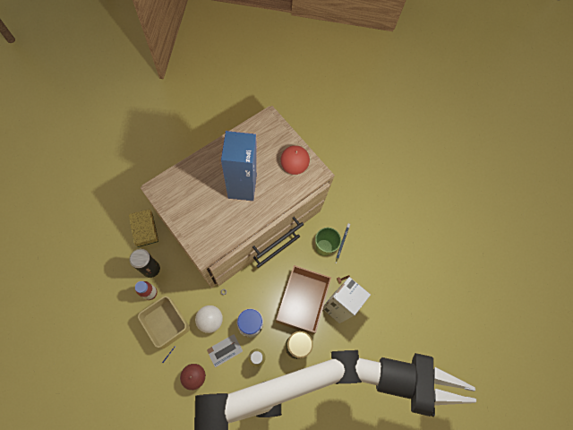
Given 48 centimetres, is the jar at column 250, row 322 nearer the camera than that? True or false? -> false
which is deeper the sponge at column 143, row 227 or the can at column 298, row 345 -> the sponge
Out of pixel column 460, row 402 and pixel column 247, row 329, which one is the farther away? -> pixel column 247, row 329
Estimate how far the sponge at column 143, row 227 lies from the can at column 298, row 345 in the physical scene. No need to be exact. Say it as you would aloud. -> fifty-seven centimetres
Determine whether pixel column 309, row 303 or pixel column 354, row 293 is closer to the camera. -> pixel column 354, row 293
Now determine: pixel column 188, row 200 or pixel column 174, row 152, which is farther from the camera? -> pixel column 174, row 152
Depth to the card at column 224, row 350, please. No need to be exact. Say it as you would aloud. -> one hundred fourteen centimetres
